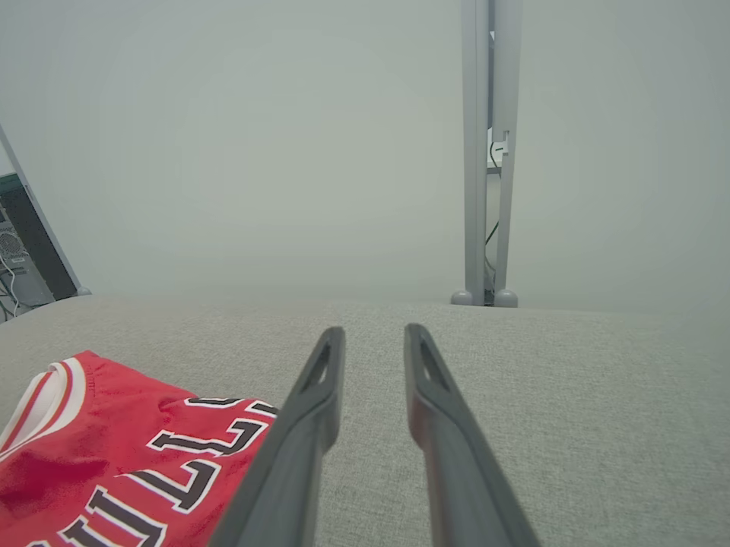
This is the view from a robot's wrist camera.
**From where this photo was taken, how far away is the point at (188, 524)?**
~0.165 m

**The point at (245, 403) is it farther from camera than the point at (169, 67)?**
no

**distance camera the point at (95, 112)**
~0.756 m

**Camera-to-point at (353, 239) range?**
~0.711 m

